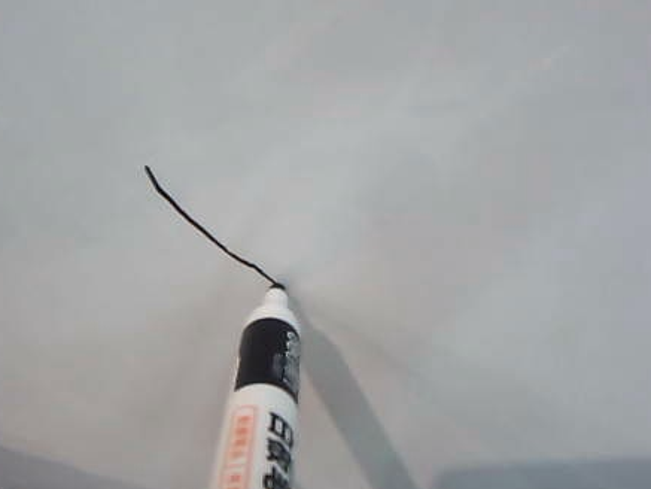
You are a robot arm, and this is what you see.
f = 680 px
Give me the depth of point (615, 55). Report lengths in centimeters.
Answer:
Estimated at 12.4 cm.
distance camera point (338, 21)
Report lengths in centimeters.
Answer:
Roughly 14.4 cm.
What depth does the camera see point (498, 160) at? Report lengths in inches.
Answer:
About 5.7 in.
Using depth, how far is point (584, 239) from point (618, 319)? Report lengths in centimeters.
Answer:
They're about 2.2 cm apart.
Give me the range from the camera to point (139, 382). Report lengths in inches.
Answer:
Approximately 10.4 in.
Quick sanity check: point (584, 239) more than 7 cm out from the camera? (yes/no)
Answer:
yes
